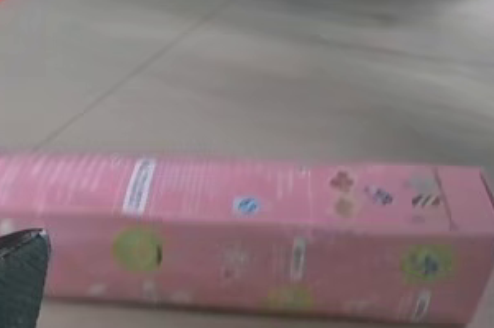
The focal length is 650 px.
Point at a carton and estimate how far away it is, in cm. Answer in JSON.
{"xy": [363, 241], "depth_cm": 25.5}
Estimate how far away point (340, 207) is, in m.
0.260
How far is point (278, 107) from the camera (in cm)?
43.6
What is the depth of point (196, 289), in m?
0.282
